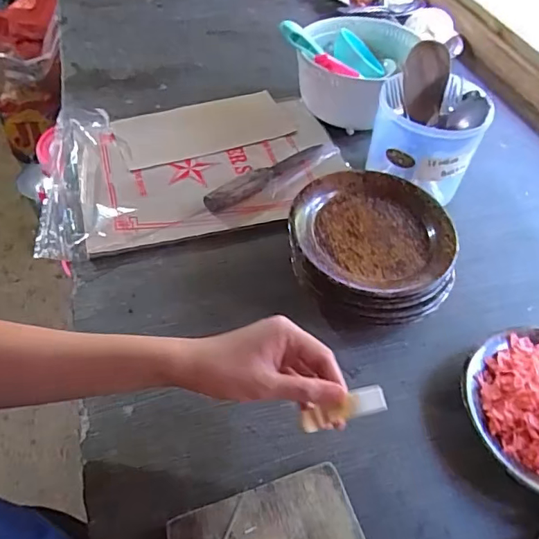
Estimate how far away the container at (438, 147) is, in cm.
67.3
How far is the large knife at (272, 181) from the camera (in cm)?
70.7
